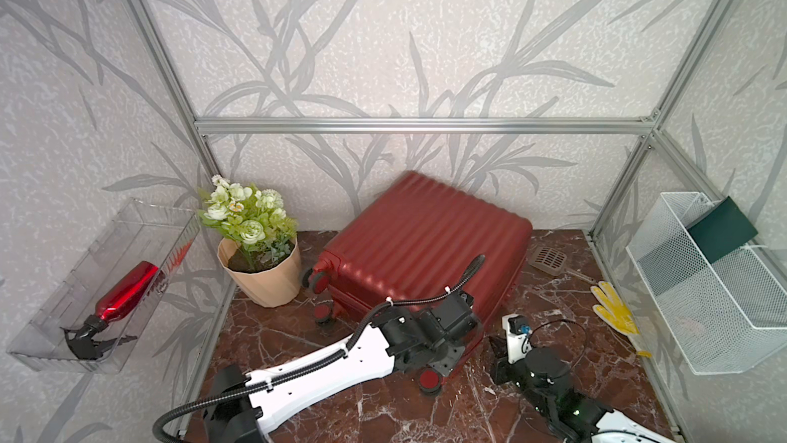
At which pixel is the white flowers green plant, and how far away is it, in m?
(265, 232), 0.871 m
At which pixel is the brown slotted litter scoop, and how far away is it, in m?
(550, 260), 1.128 m
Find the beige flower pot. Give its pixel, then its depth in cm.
(268, 274), 91.2 cm
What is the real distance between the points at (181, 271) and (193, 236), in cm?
20.7
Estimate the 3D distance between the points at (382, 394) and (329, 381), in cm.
47.2
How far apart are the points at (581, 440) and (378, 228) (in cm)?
59.7
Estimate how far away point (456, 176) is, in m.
1.12
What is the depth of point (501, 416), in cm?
85.9
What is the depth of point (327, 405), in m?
0.87
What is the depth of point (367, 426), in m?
0.84
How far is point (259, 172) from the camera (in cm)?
108.7
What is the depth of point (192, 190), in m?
0.99
